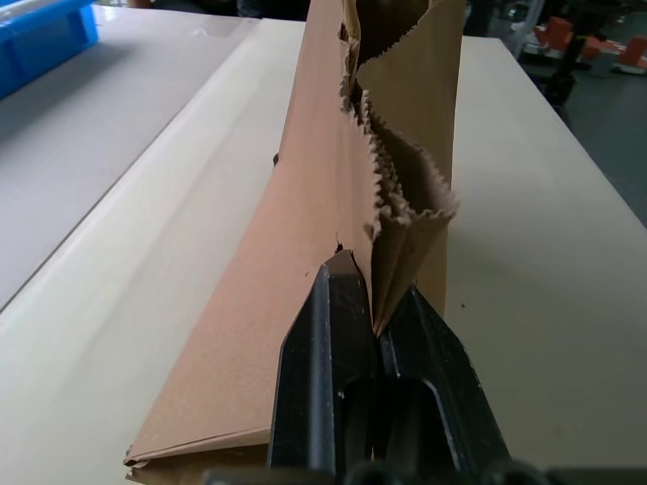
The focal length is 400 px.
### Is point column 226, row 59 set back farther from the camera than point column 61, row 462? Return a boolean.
true

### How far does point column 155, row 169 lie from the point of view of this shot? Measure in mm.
310

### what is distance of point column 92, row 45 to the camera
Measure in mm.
517

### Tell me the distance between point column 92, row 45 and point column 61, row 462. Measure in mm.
544

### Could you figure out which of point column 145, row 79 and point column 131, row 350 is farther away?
point column 145, row 79

